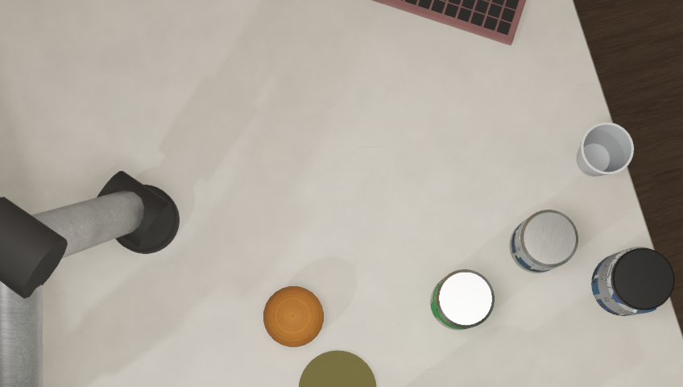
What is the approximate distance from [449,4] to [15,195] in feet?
2.132

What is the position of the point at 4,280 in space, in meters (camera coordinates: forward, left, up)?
(1.171, 0.322, -0.083)

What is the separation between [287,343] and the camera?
1594 millimetres

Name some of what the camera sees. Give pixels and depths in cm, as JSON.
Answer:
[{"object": "cup", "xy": [605, 150], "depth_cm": 167.7}]

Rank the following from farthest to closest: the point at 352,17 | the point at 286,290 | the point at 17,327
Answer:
the point at 352,17 → the point at 286,290 → the point at 17,327

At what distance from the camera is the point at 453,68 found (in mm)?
1697

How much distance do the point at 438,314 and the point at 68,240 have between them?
51.9cm

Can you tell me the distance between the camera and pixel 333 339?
5.403 feet

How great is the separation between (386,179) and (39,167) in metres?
0.475

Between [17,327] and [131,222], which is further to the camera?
[131,222]

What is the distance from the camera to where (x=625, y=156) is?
161.1cm

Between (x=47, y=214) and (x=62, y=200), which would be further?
(x=62, y=200)

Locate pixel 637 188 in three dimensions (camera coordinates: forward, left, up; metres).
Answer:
(2.618, -0.632, 0.011)

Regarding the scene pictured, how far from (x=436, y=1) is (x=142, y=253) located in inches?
20.85

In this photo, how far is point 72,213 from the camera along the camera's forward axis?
51.38 inches

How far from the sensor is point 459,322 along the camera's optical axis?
1540mm

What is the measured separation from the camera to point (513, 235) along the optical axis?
1634 mm

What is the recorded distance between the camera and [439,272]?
1659 millimetres
